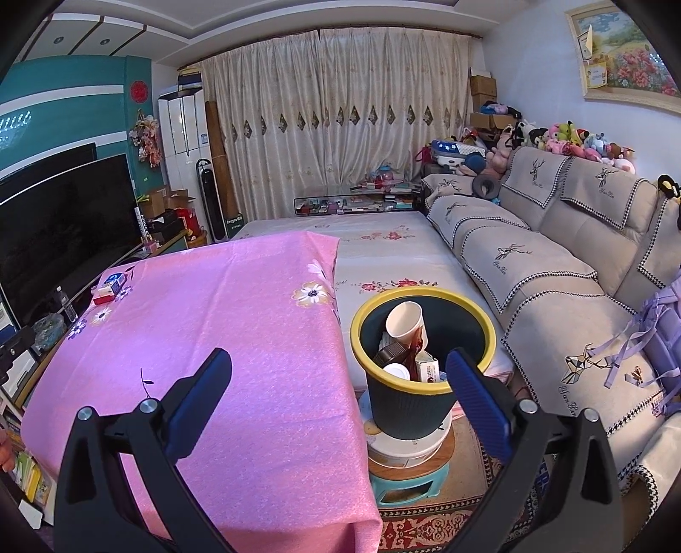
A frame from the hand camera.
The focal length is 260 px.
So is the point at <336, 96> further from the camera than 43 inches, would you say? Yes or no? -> Yes.
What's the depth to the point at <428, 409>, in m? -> That's 0.364 meters.
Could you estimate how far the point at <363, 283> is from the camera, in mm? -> Its depth is about 1408 millimeters.
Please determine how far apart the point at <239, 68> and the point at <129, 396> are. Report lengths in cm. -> It comes to 325.8 centimeters.
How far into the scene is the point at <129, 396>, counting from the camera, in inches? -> It's roughly 9.4 inches from the lens.
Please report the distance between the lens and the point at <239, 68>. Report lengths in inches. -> The depth is 82.5 inches.
